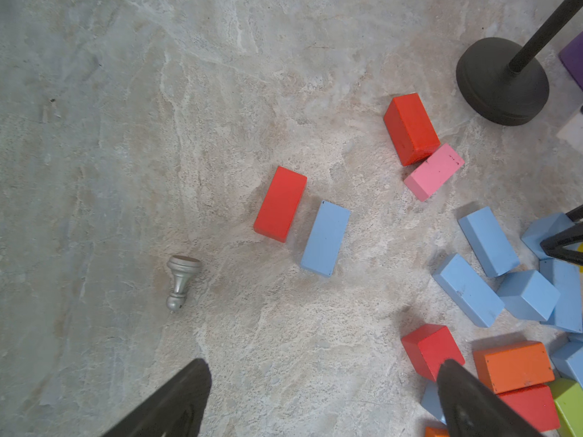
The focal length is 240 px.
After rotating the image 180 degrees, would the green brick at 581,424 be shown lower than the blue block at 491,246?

no

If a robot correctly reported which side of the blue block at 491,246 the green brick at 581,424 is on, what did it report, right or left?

right

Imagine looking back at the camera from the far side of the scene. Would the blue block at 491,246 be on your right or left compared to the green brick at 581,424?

right

